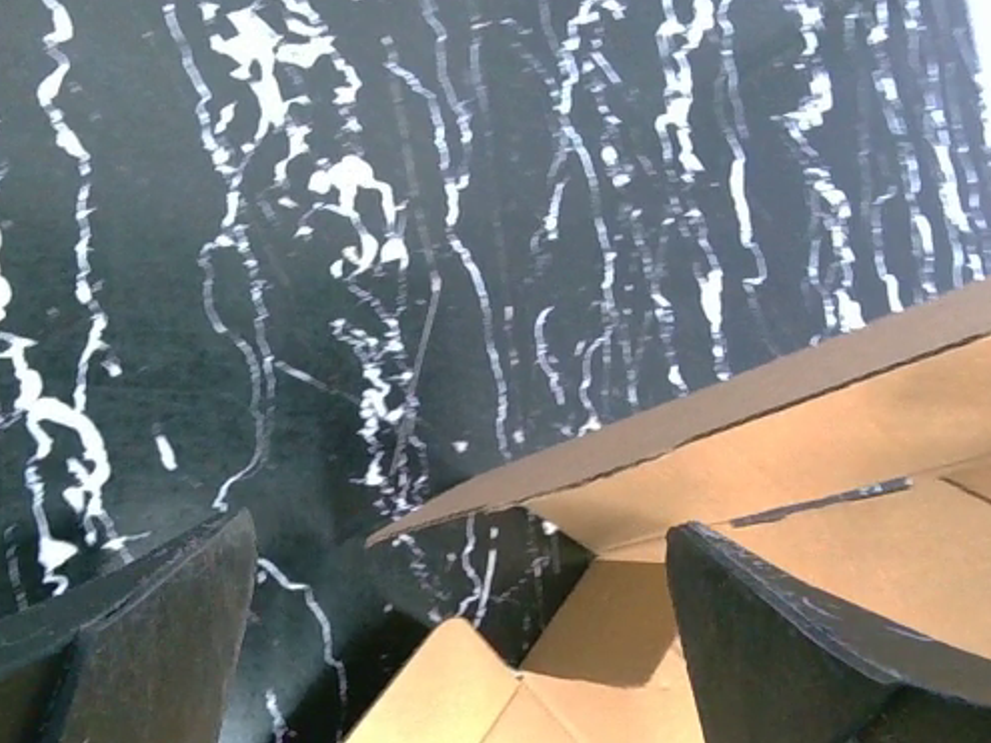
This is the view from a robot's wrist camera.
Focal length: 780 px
The side offset from the fingertips to the paper box at x=951, y=535 works out to 0.138 meters to the right.
The forward offset of the paper box at x=951, y=535 from the gripper's fingertips along the approach axis is 0.041 meters.
